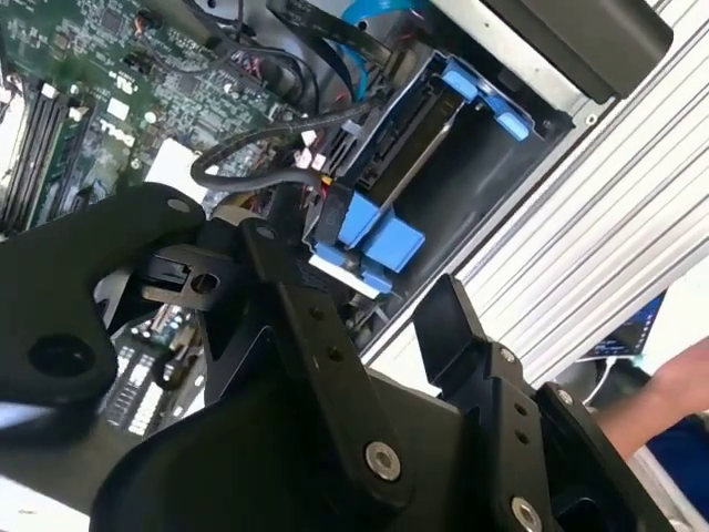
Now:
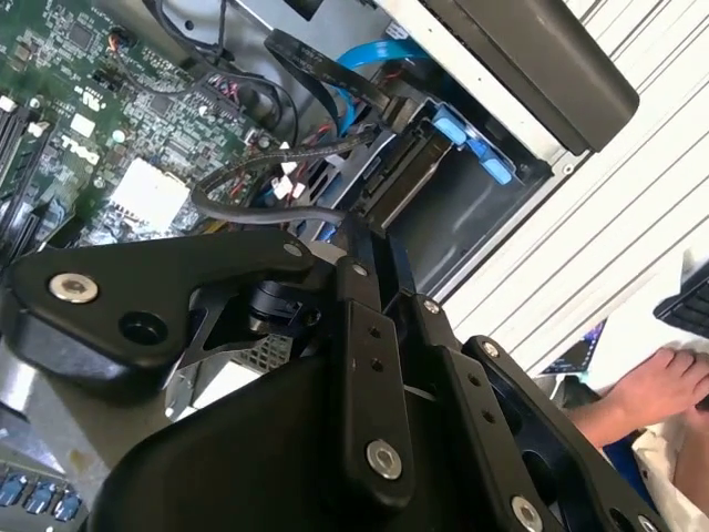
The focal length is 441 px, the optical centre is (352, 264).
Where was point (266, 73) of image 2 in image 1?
[288, 47]
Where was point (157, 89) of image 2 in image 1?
[184, 69]
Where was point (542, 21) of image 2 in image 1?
out of view
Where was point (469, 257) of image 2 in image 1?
[487, 220]
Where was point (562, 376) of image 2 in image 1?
[613, 359]
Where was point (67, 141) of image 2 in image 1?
[105, 124]
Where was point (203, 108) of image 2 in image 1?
[228, 85]
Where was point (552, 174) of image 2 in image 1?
[573, 126]
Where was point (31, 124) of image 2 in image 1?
[71, 109]
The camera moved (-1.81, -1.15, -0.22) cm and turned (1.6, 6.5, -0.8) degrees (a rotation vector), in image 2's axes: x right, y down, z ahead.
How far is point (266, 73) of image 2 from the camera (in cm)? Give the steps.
Same point in image 1: (288, 47)
Lens distortion: small
Without the rotation = (288, 47) rotated by (-1.6, -6.5, 0.8) degrees = (240, 56)
Parallax in x = 240 - 266 = -26 px
Pixels from centre = 240 - 352 = -112 px
Depth = (focal length * move right - pixels from centre * move ahead) / parallax = (441 * (-1.81) - (-112) * (-0.22)) / (-26) = (-798.21 - 24.64) / (-26) = -822.85 / (-26) = 31.6 cm
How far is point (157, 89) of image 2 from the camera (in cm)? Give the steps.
Same point in image 1: (184, 69)
Lens distortion: small
Without the rotation = (184, 69) rotated by (-1.6, -6.5, 0.8) degrees = (129, 71)
Parallax in x = 129 - 157 = -28 px
Pixels from centre = 129 - 352 = -223 px
Depth = (focal length * move right - pixels from centre * move ahead) / parallax = (441 * (-1.81) - (-223) * (-0.22)) / (-28) = (-798.21 - 49.06) / (-28) = -847.27 / (-28) = 30.3 cm
